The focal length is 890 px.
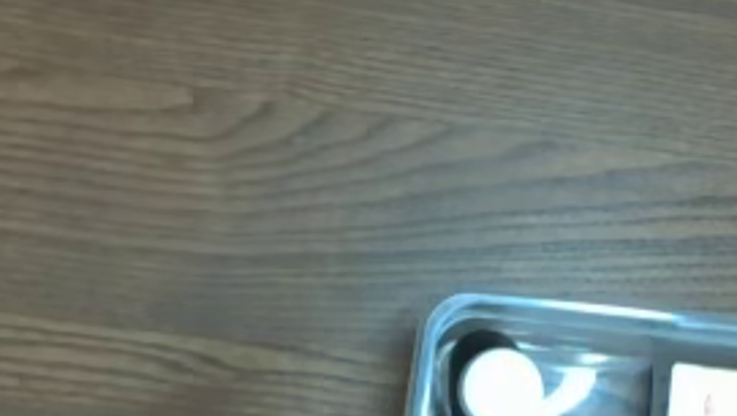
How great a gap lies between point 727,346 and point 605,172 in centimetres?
10.9

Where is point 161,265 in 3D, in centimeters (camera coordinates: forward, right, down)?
(43.8, -9.8, 2.8)

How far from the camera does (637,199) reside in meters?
0.450

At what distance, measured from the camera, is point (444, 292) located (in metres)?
0.438

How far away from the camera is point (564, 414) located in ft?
1.393

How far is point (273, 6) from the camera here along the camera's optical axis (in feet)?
1.536

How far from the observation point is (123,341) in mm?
430

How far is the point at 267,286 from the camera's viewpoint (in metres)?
0.437

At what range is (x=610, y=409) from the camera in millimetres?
425

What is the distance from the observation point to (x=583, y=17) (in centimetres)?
47.1

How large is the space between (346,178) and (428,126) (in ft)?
0.163

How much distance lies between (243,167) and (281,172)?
0.062 feet

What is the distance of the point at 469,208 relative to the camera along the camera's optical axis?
447 millimetres

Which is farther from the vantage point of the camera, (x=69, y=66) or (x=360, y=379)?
(x=69, y=66)

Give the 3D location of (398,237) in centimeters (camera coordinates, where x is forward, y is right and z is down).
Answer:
(44.3, 1.6, 1.5)

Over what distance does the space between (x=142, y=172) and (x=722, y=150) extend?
0.298 metres

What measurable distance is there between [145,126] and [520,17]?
20.0 centimetres

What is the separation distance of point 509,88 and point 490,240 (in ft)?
0.268

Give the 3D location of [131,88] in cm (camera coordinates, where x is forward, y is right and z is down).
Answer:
(45.7, -11.6, -5.9)

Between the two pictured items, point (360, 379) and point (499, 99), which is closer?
point (360, 379)

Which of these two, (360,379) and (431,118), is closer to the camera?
(360,379)
